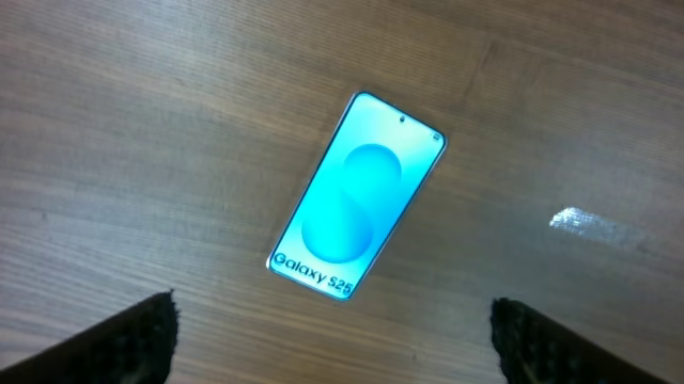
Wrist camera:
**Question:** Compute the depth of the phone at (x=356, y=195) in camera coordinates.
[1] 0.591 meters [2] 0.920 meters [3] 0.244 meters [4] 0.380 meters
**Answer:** 3

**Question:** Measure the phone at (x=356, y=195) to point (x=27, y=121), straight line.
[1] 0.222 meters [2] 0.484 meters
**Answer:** 1

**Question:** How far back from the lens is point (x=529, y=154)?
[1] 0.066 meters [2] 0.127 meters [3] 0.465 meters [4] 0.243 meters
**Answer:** 4

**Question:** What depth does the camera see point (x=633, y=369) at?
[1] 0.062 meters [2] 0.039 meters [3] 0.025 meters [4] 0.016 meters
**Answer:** 1

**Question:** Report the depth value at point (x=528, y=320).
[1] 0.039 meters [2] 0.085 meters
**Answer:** 2

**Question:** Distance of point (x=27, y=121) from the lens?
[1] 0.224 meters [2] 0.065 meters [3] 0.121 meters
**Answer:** 1

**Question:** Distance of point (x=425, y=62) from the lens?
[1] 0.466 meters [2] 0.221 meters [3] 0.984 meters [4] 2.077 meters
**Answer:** 2

